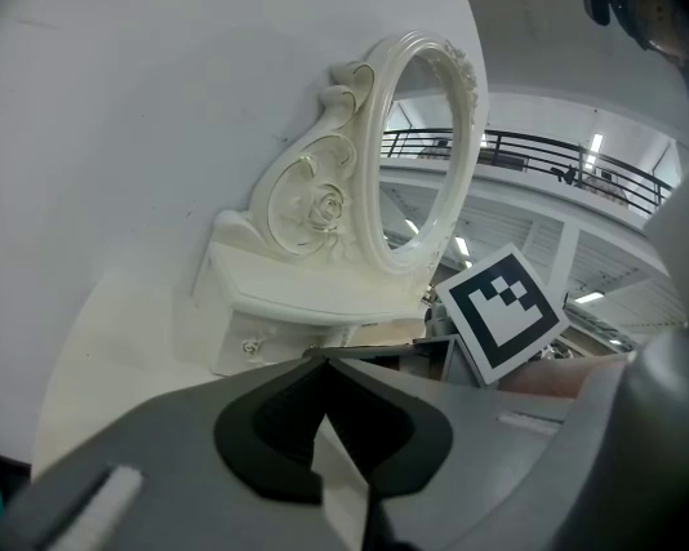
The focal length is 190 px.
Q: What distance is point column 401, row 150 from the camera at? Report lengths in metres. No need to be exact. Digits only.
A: 3.66
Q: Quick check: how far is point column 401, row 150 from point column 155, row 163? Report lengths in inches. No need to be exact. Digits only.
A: 180
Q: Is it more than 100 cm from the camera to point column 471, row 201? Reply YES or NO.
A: YES
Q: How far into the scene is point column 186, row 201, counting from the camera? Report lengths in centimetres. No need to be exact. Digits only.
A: 18
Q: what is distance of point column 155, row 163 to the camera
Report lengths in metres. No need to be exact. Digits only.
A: 0.13
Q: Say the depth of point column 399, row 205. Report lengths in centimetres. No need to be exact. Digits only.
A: 437
